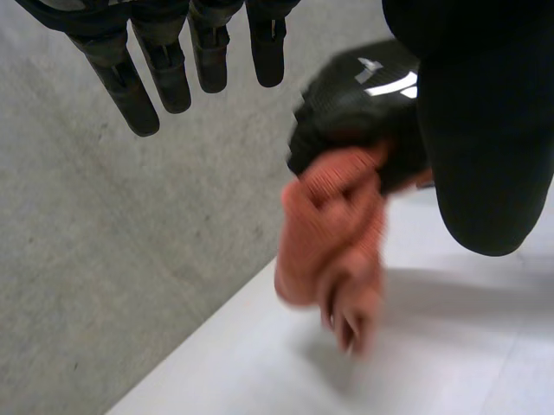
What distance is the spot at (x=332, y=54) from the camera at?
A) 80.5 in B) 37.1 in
B
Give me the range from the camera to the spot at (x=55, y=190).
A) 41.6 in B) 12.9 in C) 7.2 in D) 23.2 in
D
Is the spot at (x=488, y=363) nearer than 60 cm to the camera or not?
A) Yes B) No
A
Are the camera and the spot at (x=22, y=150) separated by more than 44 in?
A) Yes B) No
B
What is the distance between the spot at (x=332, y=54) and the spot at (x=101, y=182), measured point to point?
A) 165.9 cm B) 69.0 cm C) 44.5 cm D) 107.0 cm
B
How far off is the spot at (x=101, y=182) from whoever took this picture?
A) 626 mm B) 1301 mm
A
